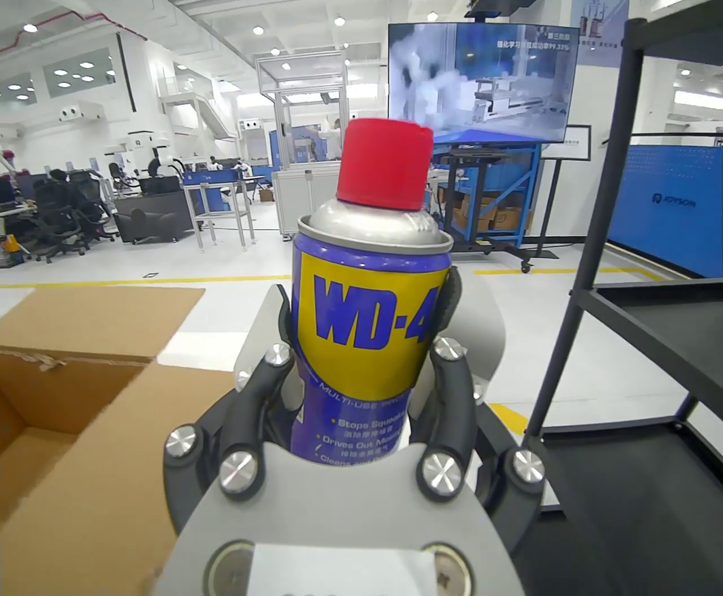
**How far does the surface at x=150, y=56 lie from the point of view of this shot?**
I'd say 14.2 ft.

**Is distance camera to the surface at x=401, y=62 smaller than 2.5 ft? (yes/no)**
no

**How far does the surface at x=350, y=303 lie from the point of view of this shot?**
0.3 ft or so.

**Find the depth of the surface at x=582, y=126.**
Approximately 7.0 ft.

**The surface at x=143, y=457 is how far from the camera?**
Approximately 0.6 ft.

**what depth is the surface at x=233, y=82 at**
It's 16.2 ft away.

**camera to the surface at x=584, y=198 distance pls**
Around 8.9 ft.

